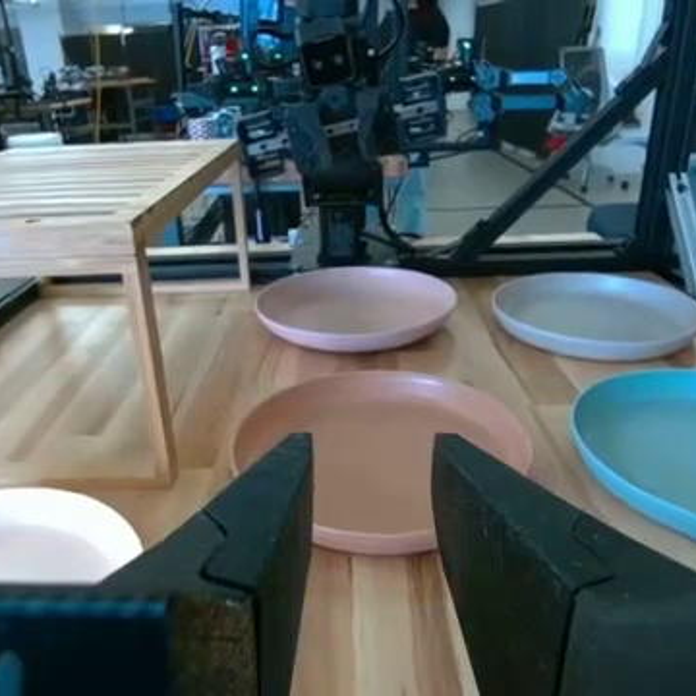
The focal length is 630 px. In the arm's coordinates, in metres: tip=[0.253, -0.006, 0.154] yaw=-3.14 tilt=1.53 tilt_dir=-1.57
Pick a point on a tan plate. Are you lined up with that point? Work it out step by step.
Tan plate: pixel (377, 455)
Going straight down, the gripper lands: below the picture
Gap right in the picture ≈ 0.016 m
Gap up in the picture ≈ 0.260 m
Picture right, in the arm's axes = (cos(yaw), sin(yaw)) = (cos(-3.14), sin(-3.14)) = (-1.000, -0.002)
Picture up, in the arm's axes = (-sin(yaw), cos(yaw)) = (0.002, -1.000)
Move = gap right × picture right + gap up × picture up = 0.016 × (-1.000, -0.002) + 0.260 × (0.002, -1.000) = (-0.015, -0.260) m
New position = tip + move = (0.253, -0.006) + (-0.015, -0.260) = (0.238, -0.266) m
Length of the move = √((-0.015)² + (-0.260)²) = 0.260 m
Lined up (within 0.02 m)? 0.260 ≥ 0.02, so no
